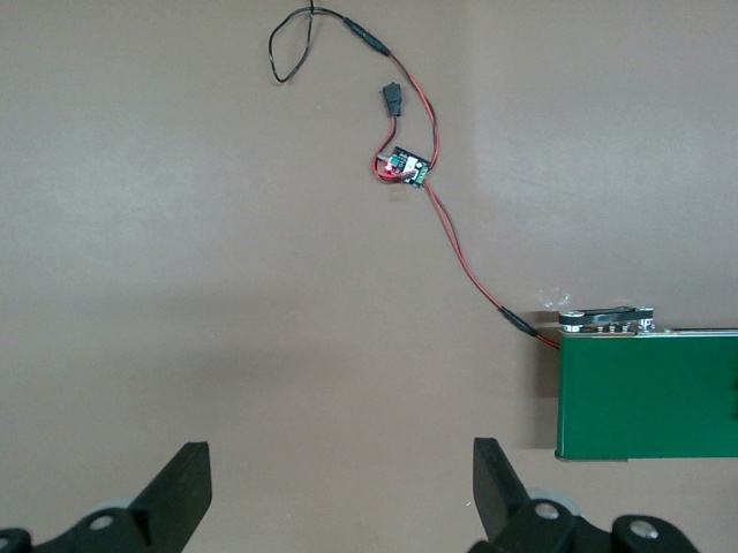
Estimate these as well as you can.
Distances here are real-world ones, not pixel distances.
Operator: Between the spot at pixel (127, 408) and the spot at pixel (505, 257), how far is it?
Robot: The segment joining the spot at pixel (505, 257) and the spot at pixel (127, 408) has a length of 21.7 inches.
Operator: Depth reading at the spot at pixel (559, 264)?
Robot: From where the picture was taken, the spot at pixel (559, 264) is about 22.5 inches away.
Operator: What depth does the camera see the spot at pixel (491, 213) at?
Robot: The spot at pixel (491, 213) has a depth from the camera of 22.3 inches.
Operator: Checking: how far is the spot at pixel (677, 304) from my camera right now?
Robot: Relative to the camera, the spot at pixel (677, 304) sits at a depth of 22.6 inches.
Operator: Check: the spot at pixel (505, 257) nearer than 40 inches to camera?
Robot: Yes.
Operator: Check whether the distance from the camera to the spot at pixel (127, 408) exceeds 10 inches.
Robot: Yes.
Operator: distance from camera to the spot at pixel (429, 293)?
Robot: The distance between the camera and the spot at pixel (429, 293) comes out to 22.9 inches.
